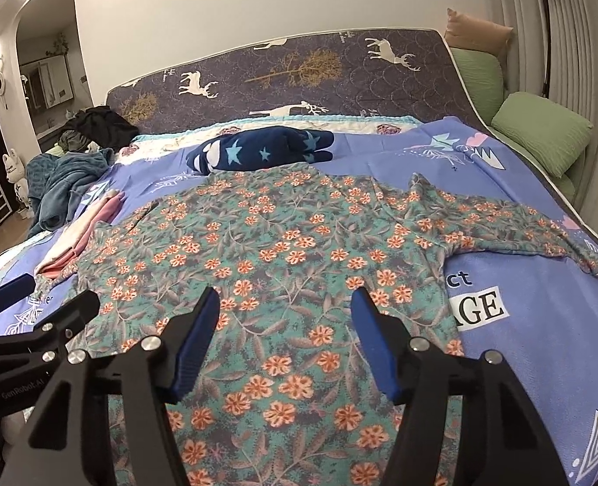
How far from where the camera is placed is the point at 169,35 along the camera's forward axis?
3.498ft

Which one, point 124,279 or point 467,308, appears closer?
point 467,308

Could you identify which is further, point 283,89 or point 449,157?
point 283,89

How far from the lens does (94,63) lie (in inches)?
45.52

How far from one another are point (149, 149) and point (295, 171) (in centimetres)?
83.3

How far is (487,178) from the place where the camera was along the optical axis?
1.295ft

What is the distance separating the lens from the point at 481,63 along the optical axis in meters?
0.884

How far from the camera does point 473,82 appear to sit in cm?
91.3

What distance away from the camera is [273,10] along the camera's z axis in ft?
3.236

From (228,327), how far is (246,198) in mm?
221

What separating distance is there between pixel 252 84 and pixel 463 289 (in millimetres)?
1195

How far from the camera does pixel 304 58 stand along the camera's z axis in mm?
1024

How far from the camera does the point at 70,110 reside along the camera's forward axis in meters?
2.389

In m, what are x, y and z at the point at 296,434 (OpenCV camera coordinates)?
(0.000, 0.121, 0.138)

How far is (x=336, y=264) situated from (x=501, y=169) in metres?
0.460

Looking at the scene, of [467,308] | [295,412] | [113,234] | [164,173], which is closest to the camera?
[295,412]

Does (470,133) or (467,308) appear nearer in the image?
(467,308)

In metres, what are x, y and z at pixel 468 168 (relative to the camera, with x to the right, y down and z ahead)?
(0.324, -0.134, 0.423)

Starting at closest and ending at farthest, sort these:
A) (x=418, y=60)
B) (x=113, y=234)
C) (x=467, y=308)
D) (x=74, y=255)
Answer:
(x=467, y=308) → (x=113, y=234) → (x=74, y=255) → (x=418, y=60)

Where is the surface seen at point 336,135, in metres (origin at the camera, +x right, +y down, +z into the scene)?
(0.122, -0.340, 0.808)

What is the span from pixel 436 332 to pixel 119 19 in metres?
2.110

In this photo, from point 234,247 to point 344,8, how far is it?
1373mm

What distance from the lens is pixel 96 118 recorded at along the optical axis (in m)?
0.967
